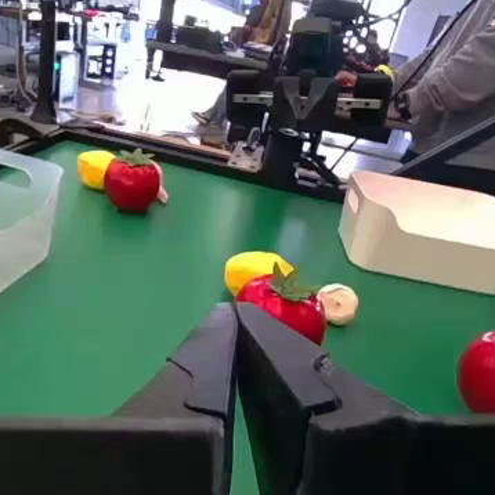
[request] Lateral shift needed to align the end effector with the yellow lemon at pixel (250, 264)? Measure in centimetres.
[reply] Right: 4.0 cm
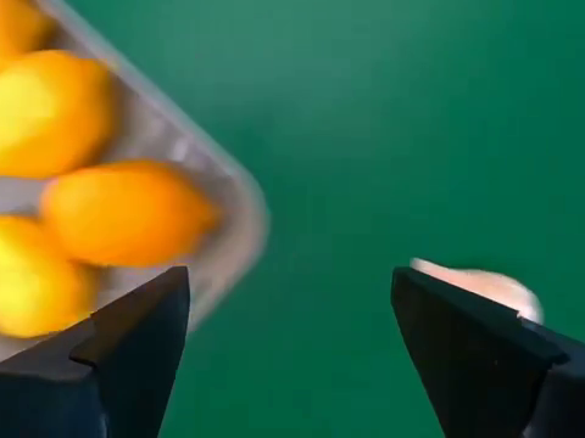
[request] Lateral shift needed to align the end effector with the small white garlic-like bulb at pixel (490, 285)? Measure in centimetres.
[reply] Right: 11.9 cm
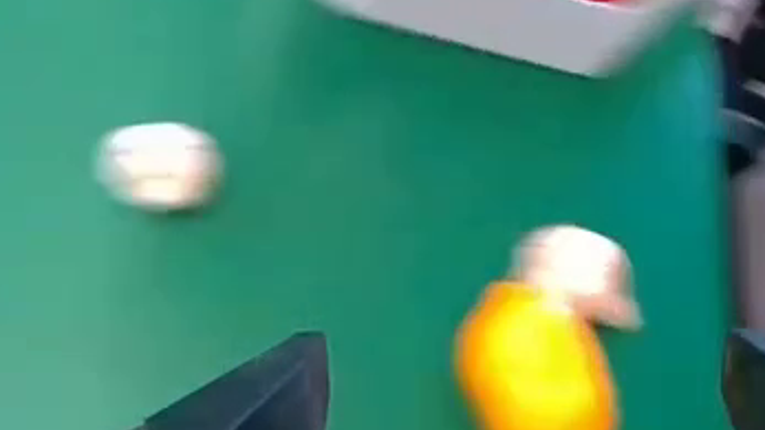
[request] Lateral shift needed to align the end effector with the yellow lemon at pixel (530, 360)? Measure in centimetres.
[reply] Right: 1.8 cm
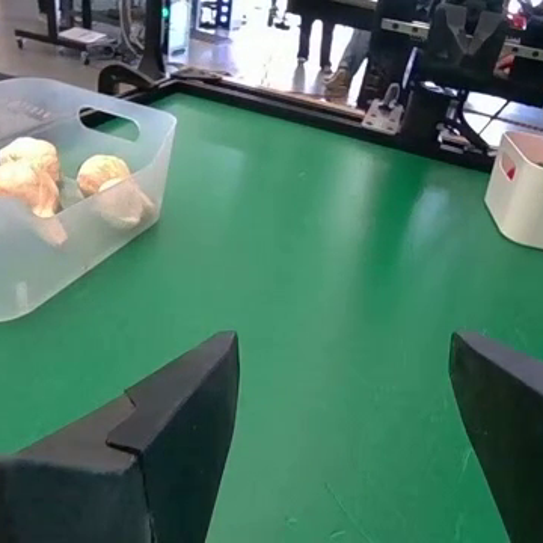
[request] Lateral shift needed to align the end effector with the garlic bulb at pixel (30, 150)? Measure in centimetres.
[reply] Left: 21.4 cm
